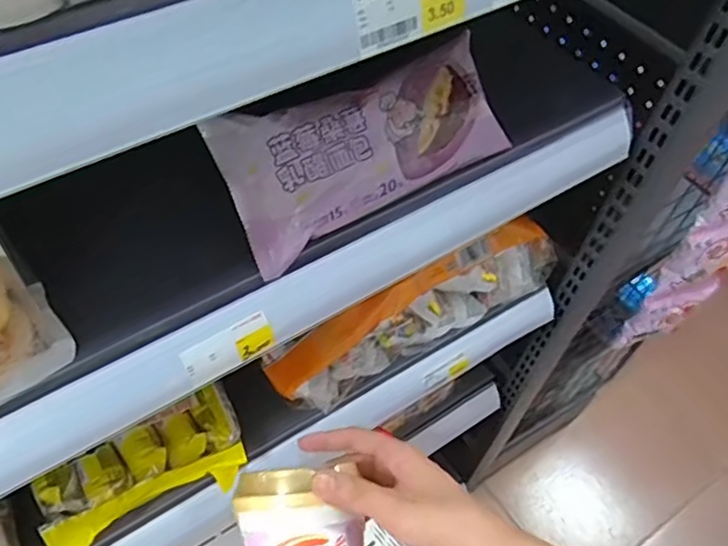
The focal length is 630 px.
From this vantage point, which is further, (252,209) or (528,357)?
(528,357)

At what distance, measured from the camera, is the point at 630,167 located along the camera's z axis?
1.975 ft

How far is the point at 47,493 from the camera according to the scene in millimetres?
494

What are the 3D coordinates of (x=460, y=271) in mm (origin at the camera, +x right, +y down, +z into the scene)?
(94, -1, 624)

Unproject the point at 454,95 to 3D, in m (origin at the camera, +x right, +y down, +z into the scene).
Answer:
(0.060, -0.119, 0.425)

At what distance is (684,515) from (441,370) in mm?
1047

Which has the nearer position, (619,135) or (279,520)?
(279,520)

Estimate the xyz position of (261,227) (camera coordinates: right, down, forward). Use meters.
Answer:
(-0.065, -0.029, 0.398)

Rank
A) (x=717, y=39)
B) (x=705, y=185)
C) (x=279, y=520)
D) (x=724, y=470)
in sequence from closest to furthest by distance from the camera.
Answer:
(x=279, y=520)
(x=717, y=39)
(x=705, y=185)
(x=724, y=470)

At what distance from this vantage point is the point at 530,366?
0.883m

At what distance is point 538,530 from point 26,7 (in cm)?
141.1

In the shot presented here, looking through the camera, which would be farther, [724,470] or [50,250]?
[724,470]

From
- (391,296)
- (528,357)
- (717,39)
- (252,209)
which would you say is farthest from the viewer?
(528,357)

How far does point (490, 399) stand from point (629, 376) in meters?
0.868

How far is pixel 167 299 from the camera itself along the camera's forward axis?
0.570 meters

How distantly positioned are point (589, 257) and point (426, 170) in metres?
0.355

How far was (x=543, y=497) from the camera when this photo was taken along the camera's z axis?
4.514 feet

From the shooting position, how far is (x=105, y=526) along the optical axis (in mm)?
499

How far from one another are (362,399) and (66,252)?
1.173 ft

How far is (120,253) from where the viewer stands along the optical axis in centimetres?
55.1

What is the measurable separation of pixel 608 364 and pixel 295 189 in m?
1.113

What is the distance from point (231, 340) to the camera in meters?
0.390

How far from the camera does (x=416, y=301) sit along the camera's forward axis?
2.003 ft
